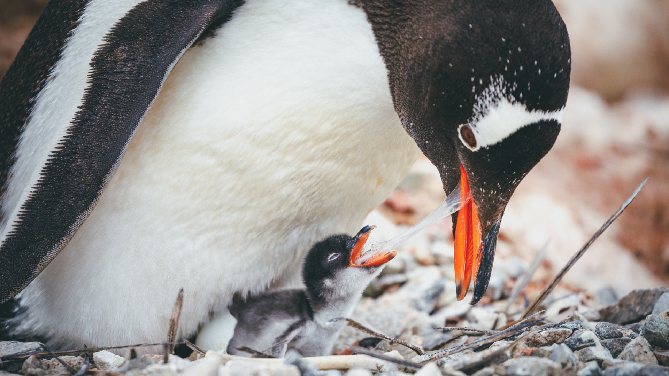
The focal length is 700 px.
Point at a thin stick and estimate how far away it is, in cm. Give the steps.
Position in the image: (578, 254)
Edge pixels: (524, 316), (647, 178)
Size in the image = sqrt((647 - 524)**2 + (316 - 178)**2) = 185 px
Actual size ~ 10.1 cm
Depth = focal length * actual size / size in the image = 700 * 10.1 / 185 = 38.2 cm
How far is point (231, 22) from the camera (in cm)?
34.5
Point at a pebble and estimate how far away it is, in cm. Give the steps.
Position in the image: (547, 337)
Edge pixels: (523, 342), (571, 332)
Size in the image = sqrt((571 - 523)**2 + (342 - 332)**2) = 49 px
Actual size ~ 2.3 cm
Depth = focal length * actual size / size in the image = 700 * 2.3 / 49 = 32.9 cm
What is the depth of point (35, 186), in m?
0.316
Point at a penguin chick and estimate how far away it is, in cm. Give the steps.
Position in the image: (310, 302)
Edge pixels: (238, 354), (394, 251)
Size in the image = sqrt((394 - 238)**2 + (354 - 251)**2) = 187 px
Actual size ~ 10.3 cm
Depth = focal length * actual size / size in the image = 700 * 10.3 / 187 = 38.6 cm
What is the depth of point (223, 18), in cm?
34.3
